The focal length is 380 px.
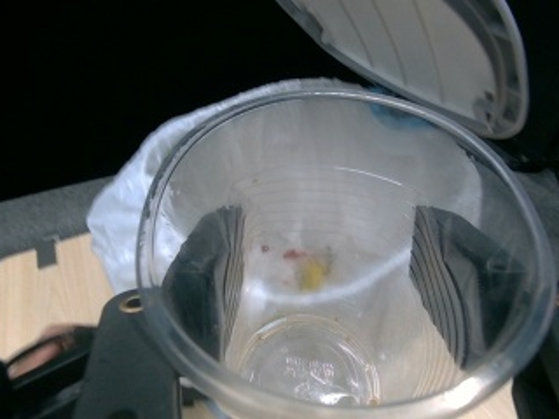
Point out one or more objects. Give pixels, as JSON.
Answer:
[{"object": "clear plastic cup", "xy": [345, 254]}]

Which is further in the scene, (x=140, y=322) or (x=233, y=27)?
(x=233, y=27)

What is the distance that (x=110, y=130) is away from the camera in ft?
3.99

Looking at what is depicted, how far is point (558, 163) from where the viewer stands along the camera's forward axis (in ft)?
5.25

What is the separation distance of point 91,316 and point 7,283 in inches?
4.78

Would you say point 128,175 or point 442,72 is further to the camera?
point 128,175

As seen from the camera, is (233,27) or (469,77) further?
(233,27)

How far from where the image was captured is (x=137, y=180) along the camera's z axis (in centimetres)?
23.5

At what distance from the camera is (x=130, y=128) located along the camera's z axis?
1226mm

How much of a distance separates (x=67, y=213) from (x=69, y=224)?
0.05 metres

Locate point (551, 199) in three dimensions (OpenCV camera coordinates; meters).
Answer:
(1.082, -0.039, 1.459)

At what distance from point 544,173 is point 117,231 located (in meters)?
1.82

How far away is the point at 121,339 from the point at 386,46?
24.4 centimetres

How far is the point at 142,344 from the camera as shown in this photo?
0.06 m

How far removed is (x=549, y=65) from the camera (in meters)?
1.30

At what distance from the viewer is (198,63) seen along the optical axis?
1.14 metres

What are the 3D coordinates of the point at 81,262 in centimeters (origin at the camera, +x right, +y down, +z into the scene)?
(-24.6, 6.6, 48.2)

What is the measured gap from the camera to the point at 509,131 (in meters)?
0.21
